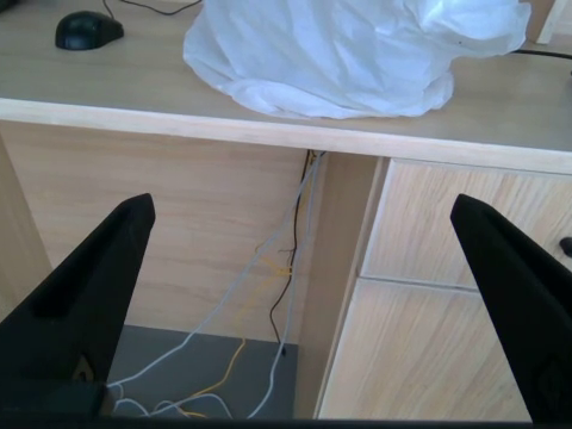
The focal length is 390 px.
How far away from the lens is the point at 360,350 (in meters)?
0.43

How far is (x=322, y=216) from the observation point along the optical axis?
749 mm

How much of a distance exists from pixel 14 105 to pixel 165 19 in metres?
0.34

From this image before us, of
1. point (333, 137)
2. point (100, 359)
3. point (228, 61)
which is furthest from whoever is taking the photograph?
point (228, 61)

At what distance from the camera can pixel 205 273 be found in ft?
3.34

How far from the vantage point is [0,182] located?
0.84 m

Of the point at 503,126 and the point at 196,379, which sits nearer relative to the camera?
the point at 503,126

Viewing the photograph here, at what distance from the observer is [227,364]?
1.08 m

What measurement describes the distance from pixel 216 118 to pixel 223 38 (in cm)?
8.6

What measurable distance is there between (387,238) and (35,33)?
0.47 meters

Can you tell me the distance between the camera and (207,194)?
0.88 meters

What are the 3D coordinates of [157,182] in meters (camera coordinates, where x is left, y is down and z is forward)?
(0.294, -0.070, 0.872)

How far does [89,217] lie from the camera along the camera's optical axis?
3.118 ft

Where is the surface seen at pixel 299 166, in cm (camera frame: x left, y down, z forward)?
(-2.5, -9.8, 80.9)

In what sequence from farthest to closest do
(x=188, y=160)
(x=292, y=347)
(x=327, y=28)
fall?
1. (x=292, y=347)
2. (x=188, y=160)
3. (x=327, y=28)

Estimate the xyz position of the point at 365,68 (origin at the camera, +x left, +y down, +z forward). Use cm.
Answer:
(-4.8, -9.0, 24.3)

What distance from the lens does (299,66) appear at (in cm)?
27.1

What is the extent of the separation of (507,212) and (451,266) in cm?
7.0

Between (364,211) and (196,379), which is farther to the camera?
(196,379)

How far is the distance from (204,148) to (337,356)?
536mm

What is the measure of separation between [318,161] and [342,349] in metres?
0.42

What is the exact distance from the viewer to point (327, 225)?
0.65 meters

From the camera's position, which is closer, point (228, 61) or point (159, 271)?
point (228, 61)
